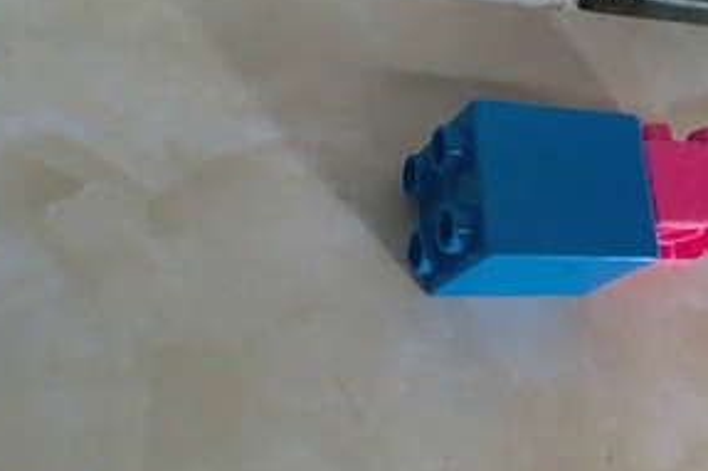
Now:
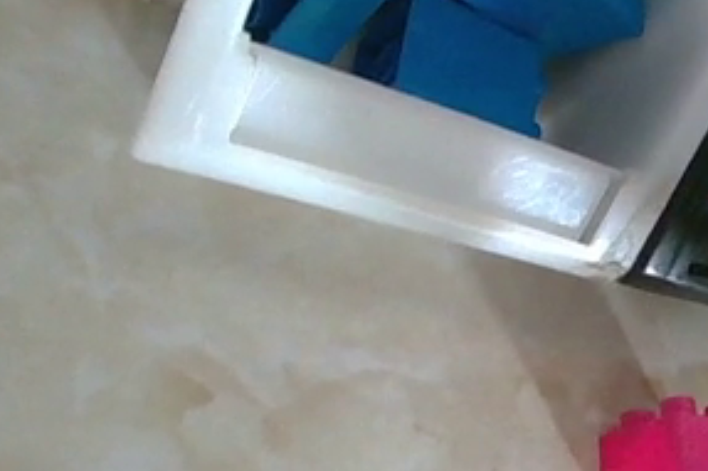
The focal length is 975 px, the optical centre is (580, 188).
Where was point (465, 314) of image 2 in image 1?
[390, 66]
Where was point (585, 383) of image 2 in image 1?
hidden
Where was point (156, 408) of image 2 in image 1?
[12, 203]
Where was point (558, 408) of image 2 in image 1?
hidden
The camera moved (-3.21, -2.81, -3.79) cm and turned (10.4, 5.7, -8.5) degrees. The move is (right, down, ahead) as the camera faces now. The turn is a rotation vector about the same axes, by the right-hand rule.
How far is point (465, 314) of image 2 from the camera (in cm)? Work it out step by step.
In image 1: (390, 66)
Lens distortion: small
With the camera's turn undone = (390, 66) rotated by (-10.4, -5.7, 8.5) degrees = (297, 208)
Disparity in x = 297 - 465 = -168 px
Pixels from centre = 297 - 580 = -283 px
Depth = (focal length × move right - pixels from centre × move ahead) / disparity = (975 × (-3.21) - (-283) × (-3.79)) / (-168) = (-3129.75 - 1072.57) / (-168) = -4202.32 / (-168) = 25.0 cm
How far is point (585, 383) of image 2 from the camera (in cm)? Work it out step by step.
In image 1: hidden, so can't triangulate
Depth by eye ≈ 26.6 cm
